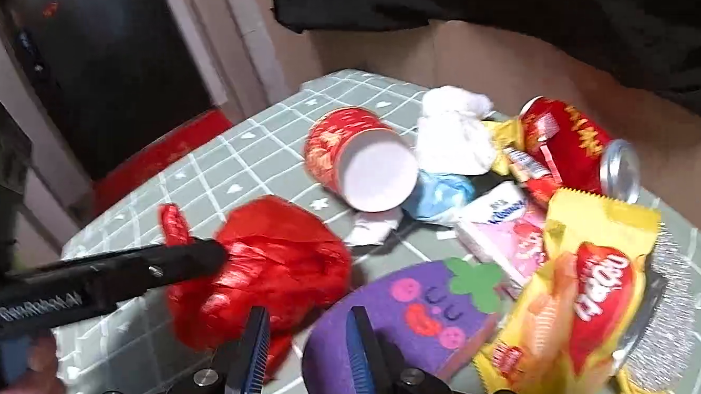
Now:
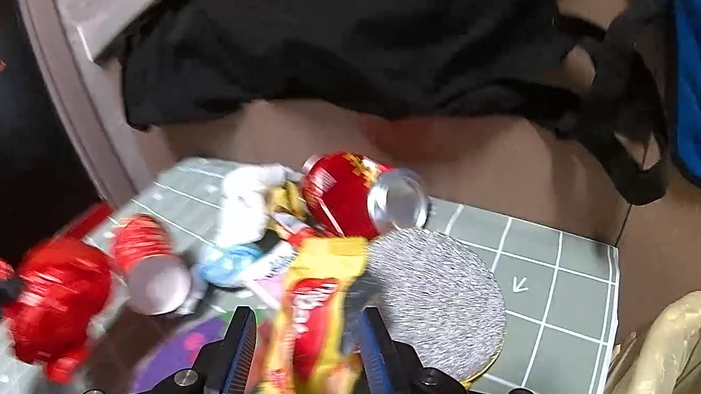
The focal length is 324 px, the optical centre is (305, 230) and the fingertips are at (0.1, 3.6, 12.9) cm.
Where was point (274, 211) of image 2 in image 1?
[503, 145]
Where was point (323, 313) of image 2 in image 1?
[623, 295]
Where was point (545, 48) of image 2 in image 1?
out of view
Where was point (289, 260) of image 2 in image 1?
[513, 207]
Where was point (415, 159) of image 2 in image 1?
[625, 132]
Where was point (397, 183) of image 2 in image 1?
[625, 155]
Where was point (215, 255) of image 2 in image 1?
[422, 180]
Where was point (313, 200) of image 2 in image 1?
[535, 144]
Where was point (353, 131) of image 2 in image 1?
[566, 79]
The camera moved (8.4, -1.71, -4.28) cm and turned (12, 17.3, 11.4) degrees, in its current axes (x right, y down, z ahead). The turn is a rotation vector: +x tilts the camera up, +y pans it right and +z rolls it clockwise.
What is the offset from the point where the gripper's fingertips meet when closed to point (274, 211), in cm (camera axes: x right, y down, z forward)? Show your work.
Same point in image 1: (503, 145)
Lens distortion: too large to triangulate
Depth by eye: about 26.4 cm
Right of the camera = (x - centre x) * depth / focal length = (274 - 305) * 26.4 / 324 = -2.5 cm
Down from the camera = (y - centre y) * depth / focal length = (211 - 230) * 26.4 / 324 = -1.5 cm
From the fingertips = (right, down, depth) - fingertips = (-2.5, -1.5, 26.4) - (0.1, 3.6, 12.9) = (-2.6, -5.1, 13.5) cm
Between the fingers? no
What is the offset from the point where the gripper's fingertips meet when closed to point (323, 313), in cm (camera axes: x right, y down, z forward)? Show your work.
Same point in image 1: (623, 295)
Lens distortion: too large to triangulate
Depth by eye: about 14.0 cm
Right of the camera = (x - centre x) * depth / focal length = (323 - 305) * 14.0 / 324 = 0.8 cm
Down from the camera = (y - centre y) * depth / focal length = (313 - 230) * 14.0 / 324 = 3.6 cm
From the fingertips = (right, down, depth) - fingertips = (0.8, 3.6, 14.0) - (0.1, 3.6, 12.9) = (0.7, 0.0, 1.1) cm
Between the fingers? maybe
